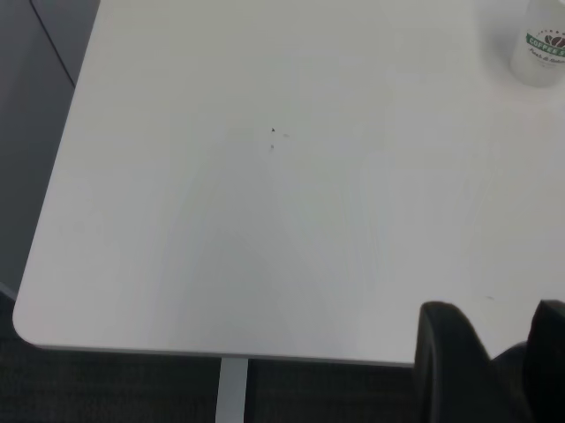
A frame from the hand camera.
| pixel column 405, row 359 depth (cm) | 45.9 |
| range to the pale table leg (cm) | 114.9 |
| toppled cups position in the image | Not in the image |
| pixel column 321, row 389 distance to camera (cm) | 117.0 |
